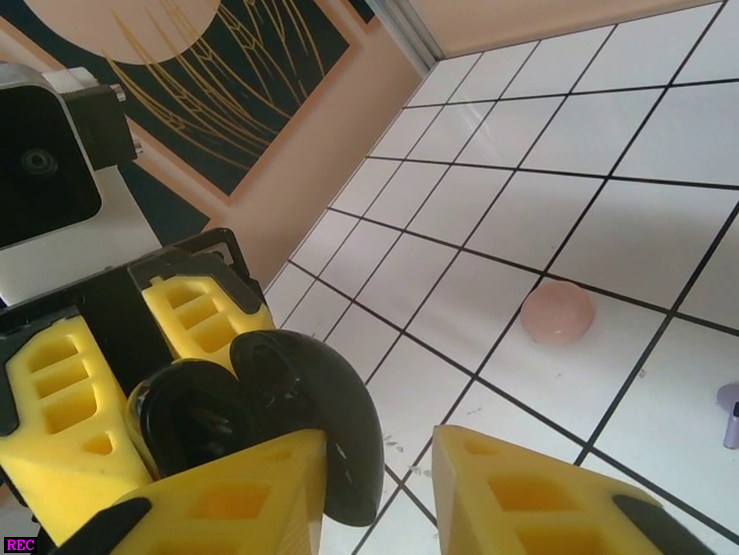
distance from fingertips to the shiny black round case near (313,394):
0.7 inches
